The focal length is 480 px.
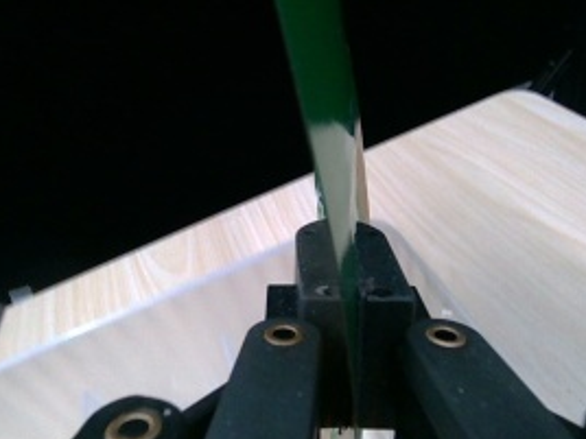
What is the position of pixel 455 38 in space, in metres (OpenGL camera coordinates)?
(0.345, 0.385, -1.010)

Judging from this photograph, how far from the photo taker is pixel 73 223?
87.4 cm

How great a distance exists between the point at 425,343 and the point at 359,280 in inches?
0.68

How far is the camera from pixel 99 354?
0.751 feet

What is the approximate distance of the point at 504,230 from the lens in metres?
0.329

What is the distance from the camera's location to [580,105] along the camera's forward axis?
122.3cm

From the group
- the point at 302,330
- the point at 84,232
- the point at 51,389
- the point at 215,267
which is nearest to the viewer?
the point at 302,330

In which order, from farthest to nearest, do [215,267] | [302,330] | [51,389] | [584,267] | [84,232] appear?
[84,232] → [215,267] → [584,267] → [51,389] → [302,330]

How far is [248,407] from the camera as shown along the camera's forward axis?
5.7cm

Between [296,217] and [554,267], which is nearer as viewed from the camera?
[554,267]

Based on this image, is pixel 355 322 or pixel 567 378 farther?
pixel 567 378

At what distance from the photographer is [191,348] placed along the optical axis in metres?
0.246

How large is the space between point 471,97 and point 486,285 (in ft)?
3.070

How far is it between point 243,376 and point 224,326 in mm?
189

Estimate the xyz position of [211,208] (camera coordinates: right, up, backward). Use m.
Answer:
(-0.165, 0.022, -0.954)

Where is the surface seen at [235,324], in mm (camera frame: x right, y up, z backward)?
(-30, -55, -247)

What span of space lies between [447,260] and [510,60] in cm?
95.9

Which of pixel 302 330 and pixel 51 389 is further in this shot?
pixel 51 389

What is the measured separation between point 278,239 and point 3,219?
0.676 metres

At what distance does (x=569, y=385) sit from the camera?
24.4cm

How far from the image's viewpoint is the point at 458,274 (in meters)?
0.312

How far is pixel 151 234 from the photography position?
94.7 centimetres

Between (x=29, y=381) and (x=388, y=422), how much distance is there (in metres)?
0.207
